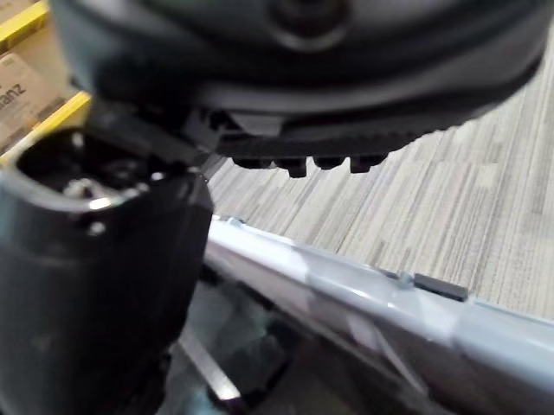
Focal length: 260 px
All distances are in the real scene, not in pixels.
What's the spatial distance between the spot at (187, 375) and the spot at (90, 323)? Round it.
8 centimetres

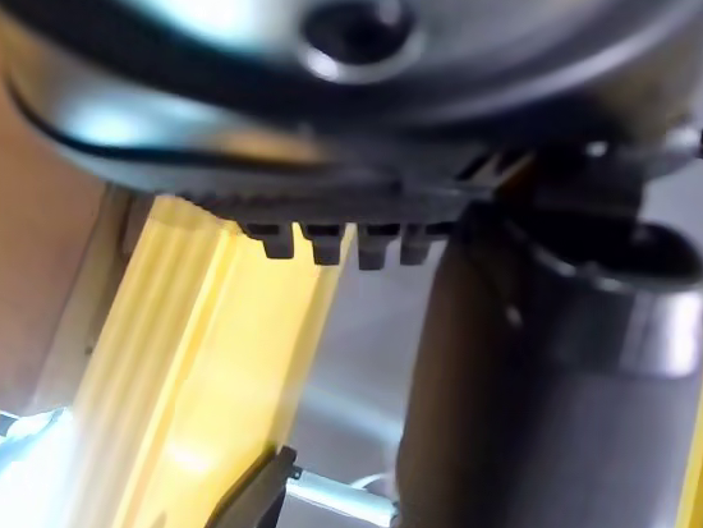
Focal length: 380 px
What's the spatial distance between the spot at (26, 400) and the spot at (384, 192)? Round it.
55 centimetres

